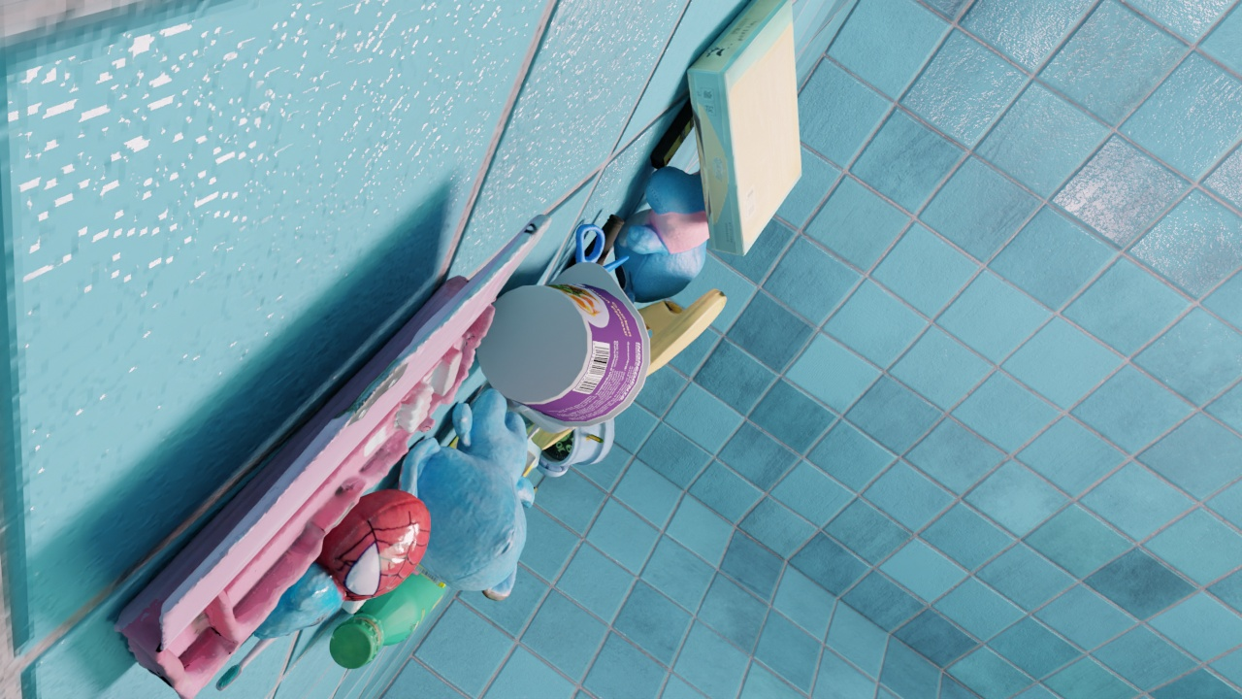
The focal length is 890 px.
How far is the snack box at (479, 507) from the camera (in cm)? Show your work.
Edge pixels: (457, 449), (457, 590)
Actual size across the line of sight ≈ 13.3 cm
Apparent size = 590 - 449 = 141 px
Distance = focal length × actual size / apparent size = 890 × 13.3 / 141 = 84.0 cm
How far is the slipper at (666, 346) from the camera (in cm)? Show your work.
Edge pixels: (534, 441), (711, 289)
Actual size across the line of sight ≈ 25.3 cm
Apparent size = √((711 - 534)² + (441 - 289)²) = 233 px
Distance = focal length × actual size / apparent size = 890 × 25.3 / 233 = 96.6 cm
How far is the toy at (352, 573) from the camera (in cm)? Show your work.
Edge pixels: (399, 490), (258, 643)
Actual size across the line of sight ≈ 13.6 cm
Apparent size = √((399 - 258)² + (643 - 490)²) = 208 px
Distance = focal length × actual size / apparent size = 890 × 13.6 / 208 = 58.2 cm
